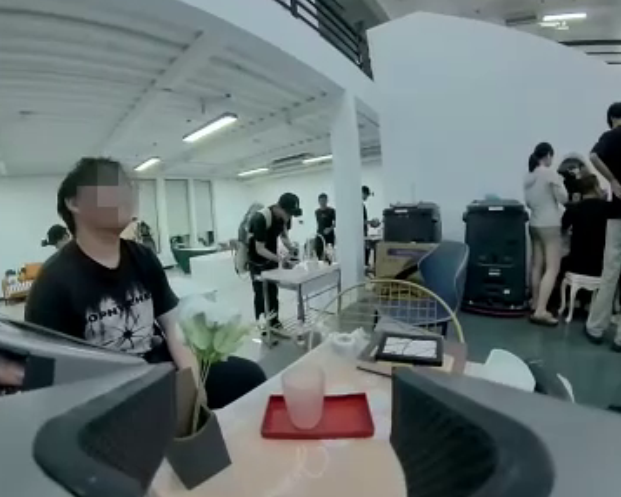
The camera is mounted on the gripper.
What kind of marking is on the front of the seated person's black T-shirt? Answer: Pale lettering and a graphic print
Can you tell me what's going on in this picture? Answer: A person in a black T-shirt sits by a table with a cup on a red tray and a potted plant, while other people stand around a large white room behind.
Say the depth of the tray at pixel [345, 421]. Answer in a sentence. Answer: In this image, the depth of the tray at pixel [345, 421] is roughly 1.4 feet.
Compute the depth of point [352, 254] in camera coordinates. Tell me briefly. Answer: Point [352, 254] lies at roughly 8.9 feet from the camera.
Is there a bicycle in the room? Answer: No, there is no bicycle in view.
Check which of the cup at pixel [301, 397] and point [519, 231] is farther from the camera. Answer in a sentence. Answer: Between the cup at pixel [301, 397] and point [519, 231], the one lying at greater depth is point [519, 231].
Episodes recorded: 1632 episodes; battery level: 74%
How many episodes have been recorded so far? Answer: 1632 episodes
